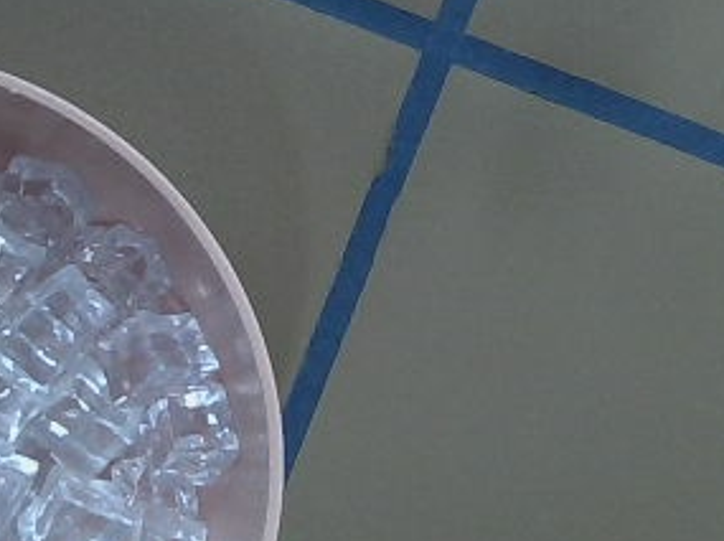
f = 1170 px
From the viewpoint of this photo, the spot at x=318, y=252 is 0.380 m away.
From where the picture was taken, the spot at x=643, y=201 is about 0.396 m away.
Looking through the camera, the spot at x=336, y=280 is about 0.382 m away.
